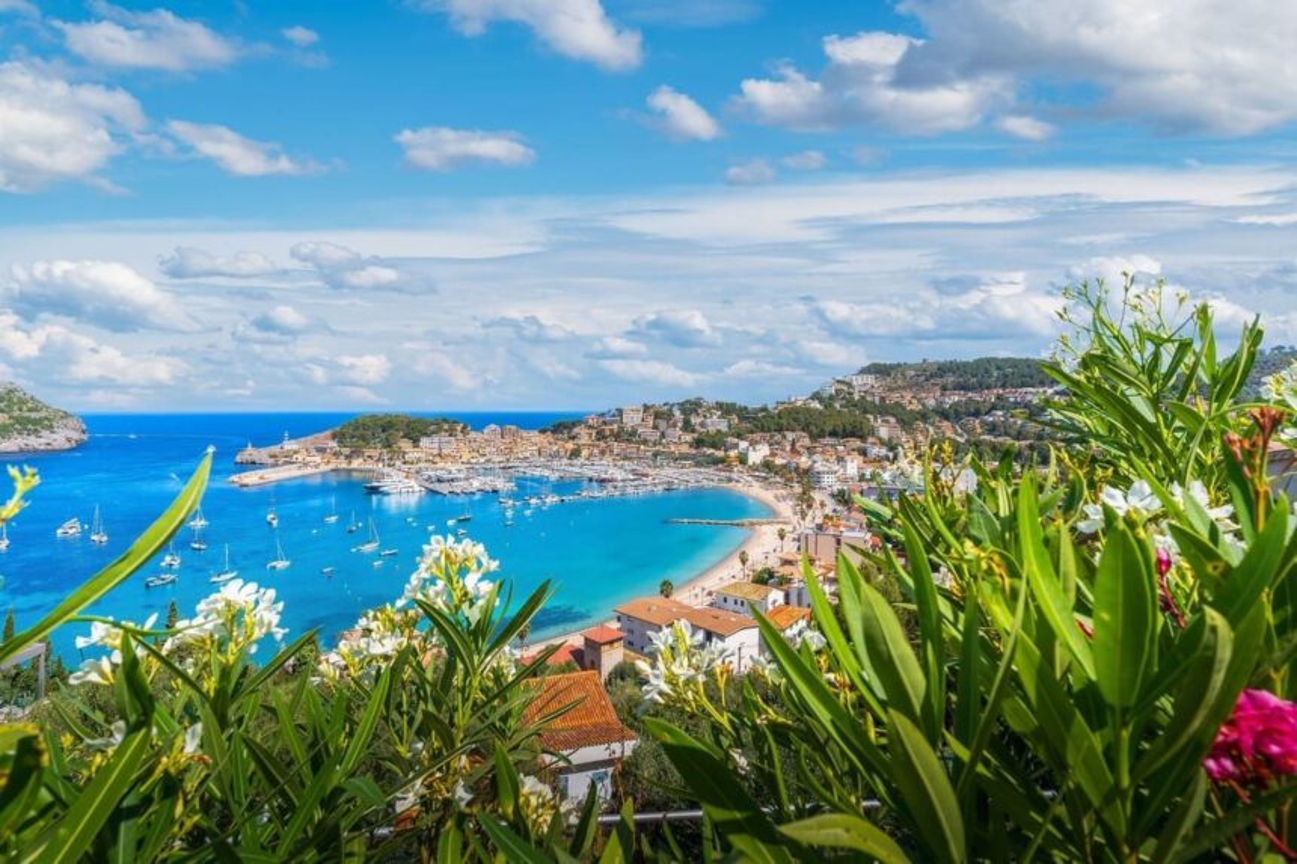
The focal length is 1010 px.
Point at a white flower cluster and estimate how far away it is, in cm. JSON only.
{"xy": [233, 618], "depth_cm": 83.6}
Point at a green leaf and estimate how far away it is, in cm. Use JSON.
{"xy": [1124, 618], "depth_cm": 69.2}
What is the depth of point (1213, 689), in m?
0.680
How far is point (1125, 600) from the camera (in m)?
0.691
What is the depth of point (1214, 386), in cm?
91.4
